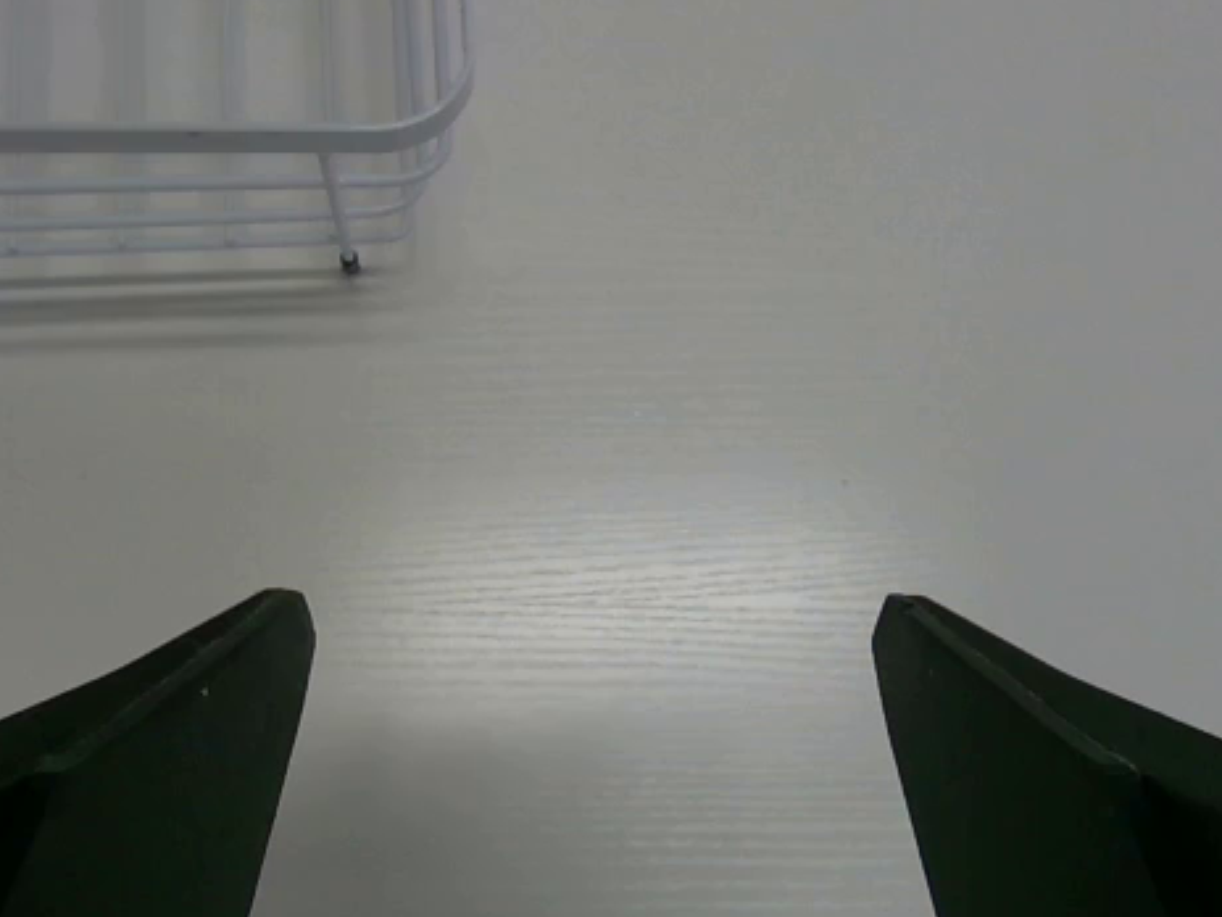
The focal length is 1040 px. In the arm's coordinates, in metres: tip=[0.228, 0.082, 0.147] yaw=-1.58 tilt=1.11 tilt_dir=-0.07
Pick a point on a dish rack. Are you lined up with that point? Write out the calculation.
Dish rack: at (30, 38)
Where the gripper would land if lowered straight down: (531, 682)
Error right in the picture ≈ -0.161 m
Error up in the picture ≈ 0.202 m
Picture right, in the arm's axes = (cos(yaw), sin(yaw)) = (cos(-1.58), sin(-1.58)) = (-0.009, -1.000)
Picture up, in the arm's axes = (-sin(yaw), cos(yaw)) = (1.000, -0.009)
Move = error right × picture right + error up × picture up = -0.161 × (-0.009, -1.000) + 0.202 × (1.000, -0.009) = (0.203, 0.159) m
New position = tip + move = (0.228, 0.082) + (0.203, 0.159) = (0.431, 0.241) m
Length of the move = √(0.203² + 0.159²) = 0.258 m
Lined up (within 0.02 m)? 0.258 ≥ 0.02, so no
